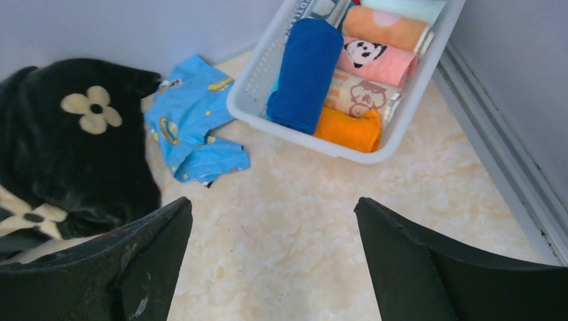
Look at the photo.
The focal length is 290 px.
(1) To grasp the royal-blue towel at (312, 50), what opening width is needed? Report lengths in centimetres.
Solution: Somewhere near 7.7 cm.
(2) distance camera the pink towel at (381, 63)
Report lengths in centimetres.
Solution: Its depth is about 42.7 cm.
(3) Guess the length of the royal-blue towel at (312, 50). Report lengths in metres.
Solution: That's around 0.166 m.
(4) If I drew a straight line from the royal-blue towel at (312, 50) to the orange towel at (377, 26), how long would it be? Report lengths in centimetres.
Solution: Estimated: 10.2 cm.
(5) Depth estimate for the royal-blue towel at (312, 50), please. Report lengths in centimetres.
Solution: Estimated at 41.4 cm.
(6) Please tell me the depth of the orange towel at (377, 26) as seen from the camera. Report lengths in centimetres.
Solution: That's 41.9 cm.
